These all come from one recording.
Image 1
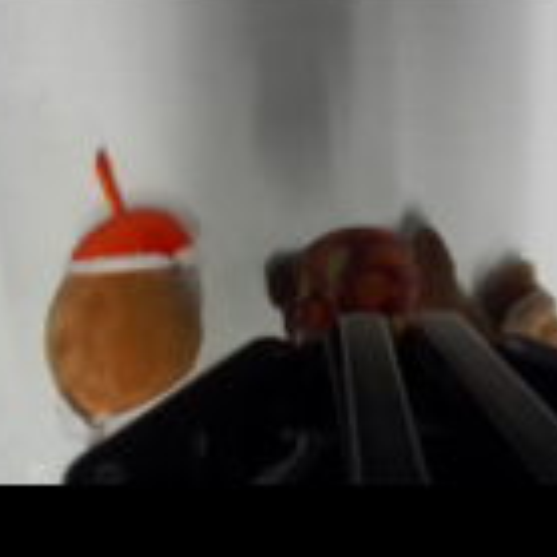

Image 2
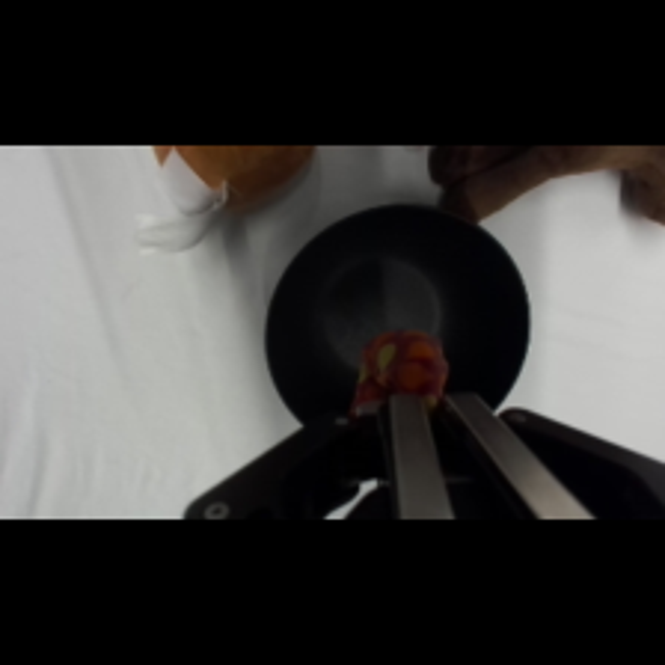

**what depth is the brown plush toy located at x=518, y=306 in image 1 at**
About 31.8 cm

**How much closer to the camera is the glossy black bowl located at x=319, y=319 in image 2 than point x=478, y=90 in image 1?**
4.7 cm

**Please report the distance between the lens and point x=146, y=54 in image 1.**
About 30.9 cm

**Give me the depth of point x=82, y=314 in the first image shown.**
About 28.3 cm

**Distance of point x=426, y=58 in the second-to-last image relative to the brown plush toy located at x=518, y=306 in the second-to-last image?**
About 17.6 cm

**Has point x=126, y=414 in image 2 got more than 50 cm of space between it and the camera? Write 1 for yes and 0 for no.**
0

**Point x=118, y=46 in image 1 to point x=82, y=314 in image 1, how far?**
About 17.7 cm

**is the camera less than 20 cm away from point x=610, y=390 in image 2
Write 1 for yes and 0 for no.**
0

